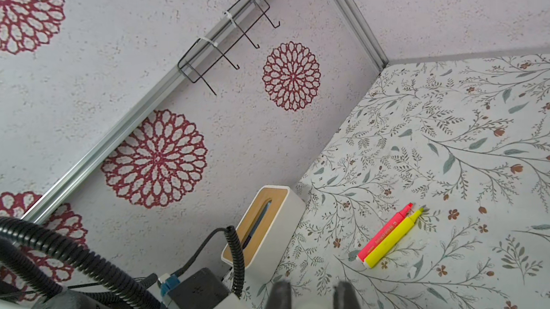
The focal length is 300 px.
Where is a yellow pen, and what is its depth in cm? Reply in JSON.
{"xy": [406, 224], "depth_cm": 46.0}
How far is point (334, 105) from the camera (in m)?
0.867
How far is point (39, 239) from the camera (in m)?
0.150
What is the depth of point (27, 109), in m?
0.542
